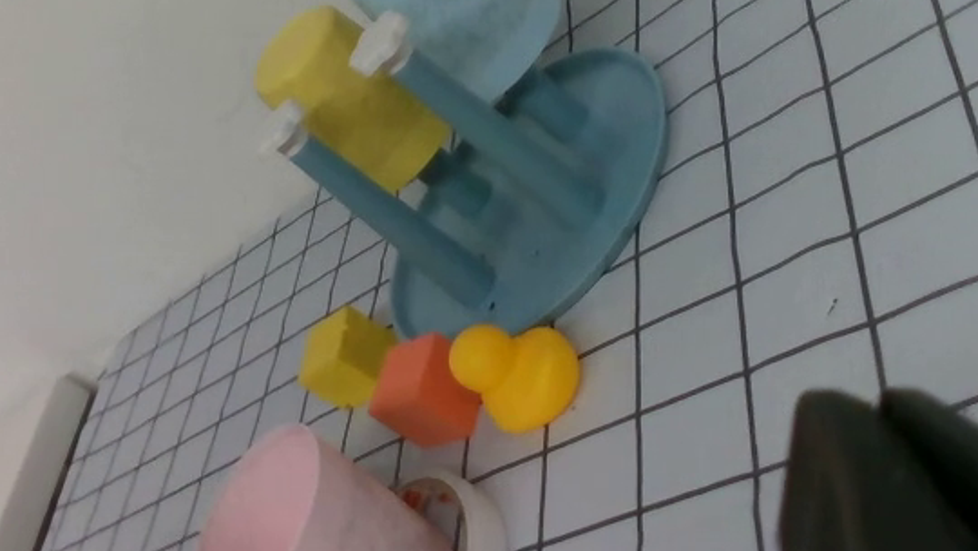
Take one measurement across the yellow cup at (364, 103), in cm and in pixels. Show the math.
True size ≈ 10.3 cm
Endpoints: (275, 36), (433, 155)
Size in the image = √((433 − 275)² + (155 − 36)²) = 198 px
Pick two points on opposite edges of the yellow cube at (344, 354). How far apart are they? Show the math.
True size ≈ 5.0 cm
Endpoints: (324, 399), (363, 314)
Size in the image = √((363 − 324)² + (399 − 314)²) = 94 px
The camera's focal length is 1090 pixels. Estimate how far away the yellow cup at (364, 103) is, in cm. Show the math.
Depth = focal length × true size / size in the image = 1090 × 10.3 / 198 = 56.7 cm
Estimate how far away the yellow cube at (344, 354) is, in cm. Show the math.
Depth = focal length × true size / size in the image = 1090 × 5.0 / 94 = 58.0 cm
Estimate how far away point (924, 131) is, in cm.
36.8
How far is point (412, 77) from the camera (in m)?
0.455
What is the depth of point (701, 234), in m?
0.420
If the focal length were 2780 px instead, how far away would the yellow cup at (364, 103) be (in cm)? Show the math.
Depth = focal length × true size / size in the image = 2780 × 10.3 / 198 = 144.6 cm
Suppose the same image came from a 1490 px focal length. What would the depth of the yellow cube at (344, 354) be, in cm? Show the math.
Depth = focal length × true size / size in the image = 1490 × 5.0 / 94 = 79.3 cm
